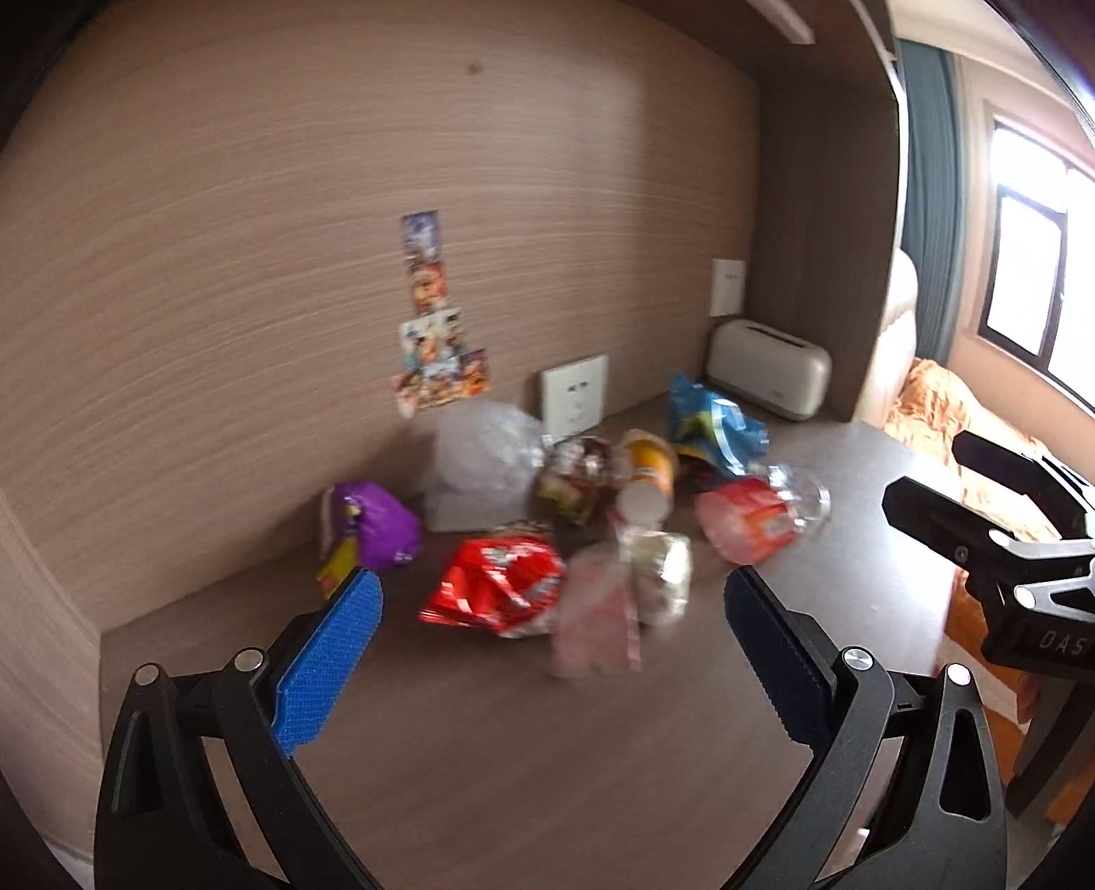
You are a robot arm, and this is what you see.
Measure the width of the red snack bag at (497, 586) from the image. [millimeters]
66mm

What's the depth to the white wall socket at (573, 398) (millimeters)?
432mm

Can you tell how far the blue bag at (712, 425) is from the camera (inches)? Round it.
13in

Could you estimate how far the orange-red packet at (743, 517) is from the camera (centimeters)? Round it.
29cm

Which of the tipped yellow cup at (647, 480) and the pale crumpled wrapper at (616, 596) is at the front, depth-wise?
the pale crumpled wrapper

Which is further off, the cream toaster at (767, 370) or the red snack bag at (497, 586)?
the cream toaster

